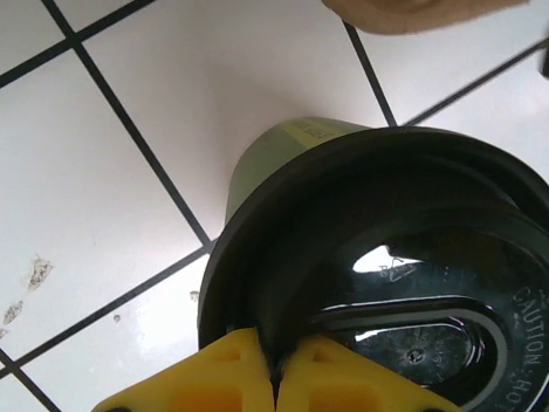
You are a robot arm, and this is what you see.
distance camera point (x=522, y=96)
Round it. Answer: About 22cm
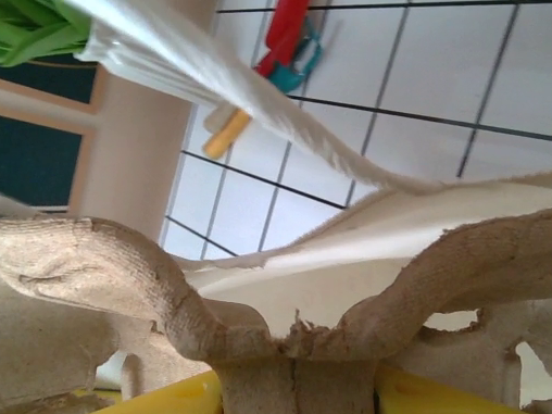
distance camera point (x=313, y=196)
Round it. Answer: About 46cm
